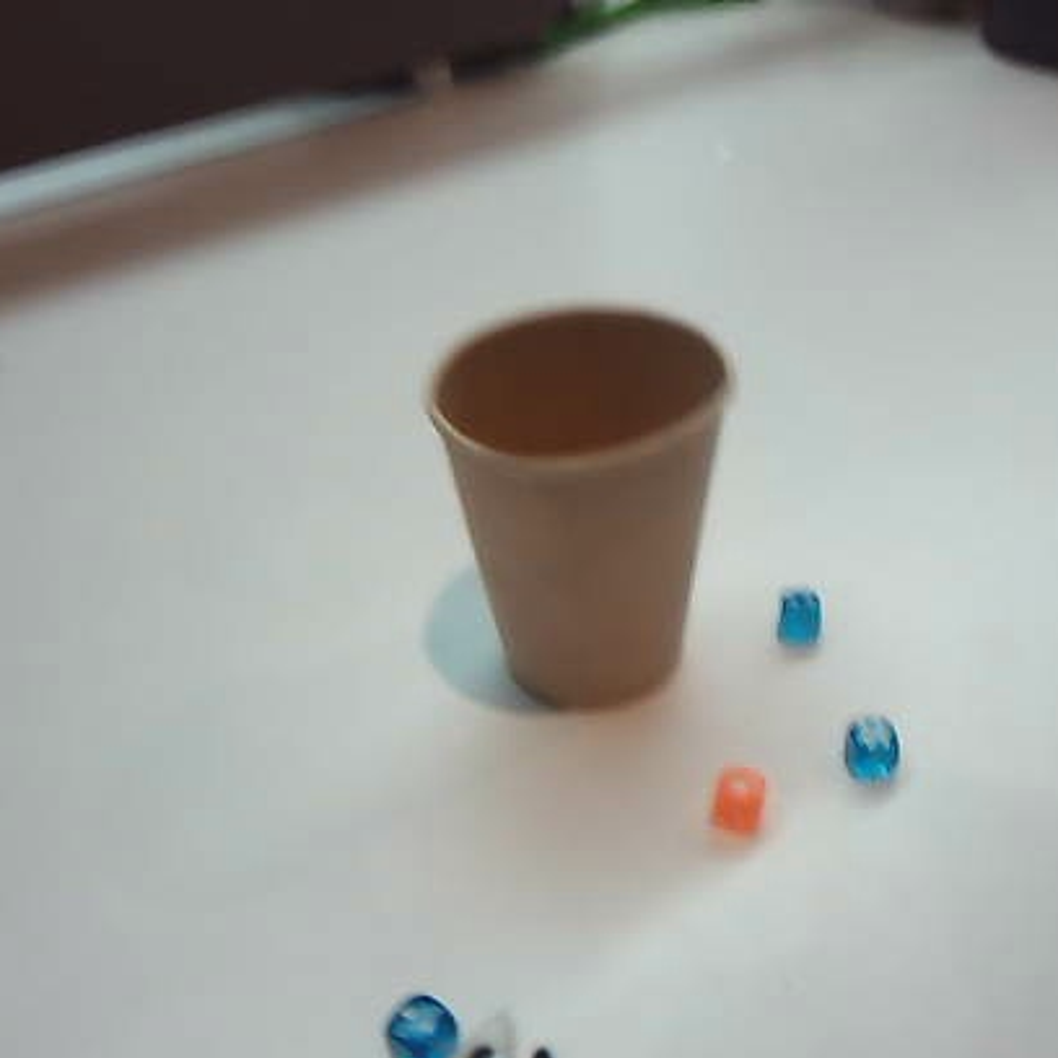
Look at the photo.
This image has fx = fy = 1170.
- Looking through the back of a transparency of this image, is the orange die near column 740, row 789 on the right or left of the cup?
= left
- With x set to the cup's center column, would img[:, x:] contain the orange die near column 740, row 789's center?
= yes
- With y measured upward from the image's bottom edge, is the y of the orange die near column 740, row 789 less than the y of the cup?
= yes
